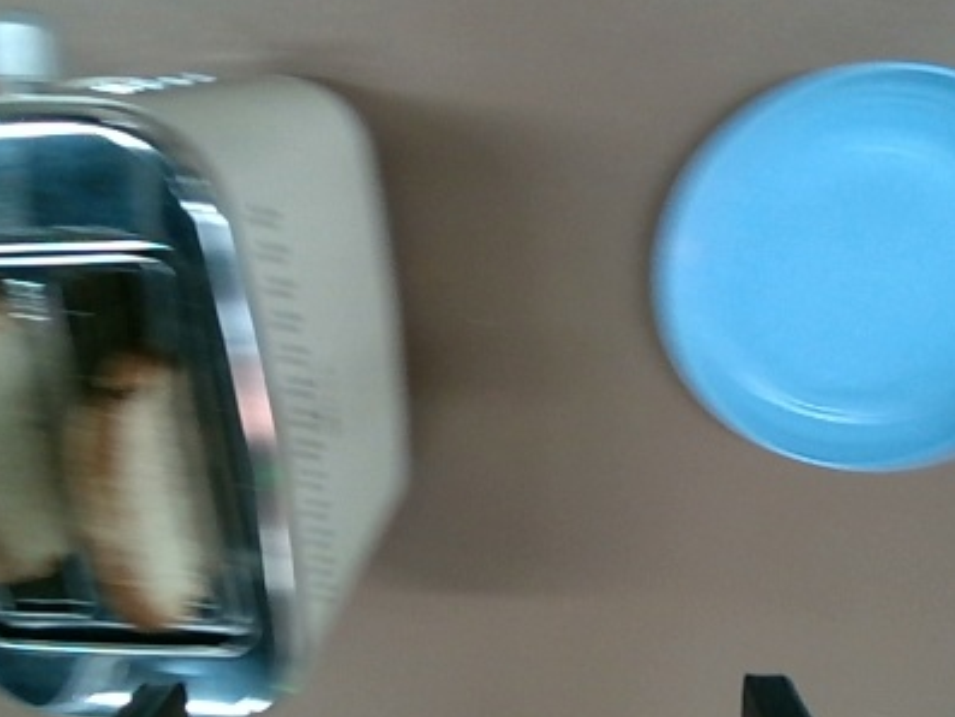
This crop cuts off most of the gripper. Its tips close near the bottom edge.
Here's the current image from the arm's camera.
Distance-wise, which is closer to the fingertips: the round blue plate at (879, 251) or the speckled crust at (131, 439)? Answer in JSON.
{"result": "speckled crust"}
